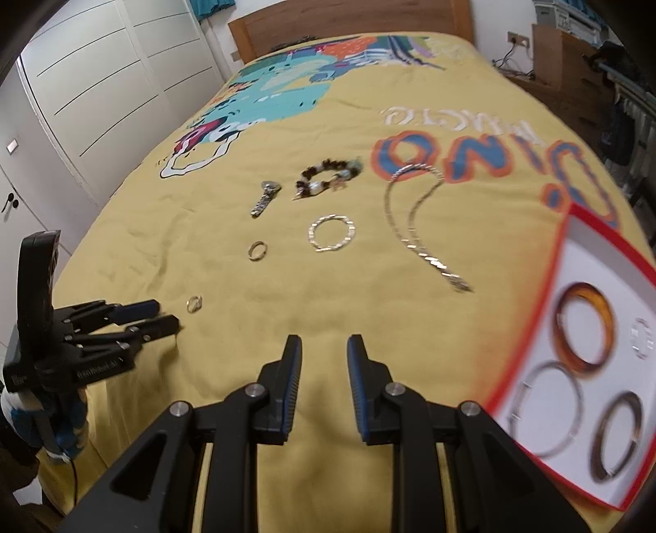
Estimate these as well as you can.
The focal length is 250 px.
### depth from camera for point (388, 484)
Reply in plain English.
About 4.3 in from the camera.

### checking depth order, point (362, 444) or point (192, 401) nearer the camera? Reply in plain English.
point (362, 444)

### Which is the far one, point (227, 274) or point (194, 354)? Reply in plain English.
point (227, 274)

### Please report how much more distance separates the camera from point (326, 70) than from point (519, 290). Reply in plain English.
Depth difference is 21.6 in.

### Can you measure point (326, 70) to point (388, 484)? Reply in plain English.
That's roughly 41.7 in.

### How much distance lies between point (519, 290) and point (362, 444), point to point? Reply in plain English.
They're about 6.2 in apart.

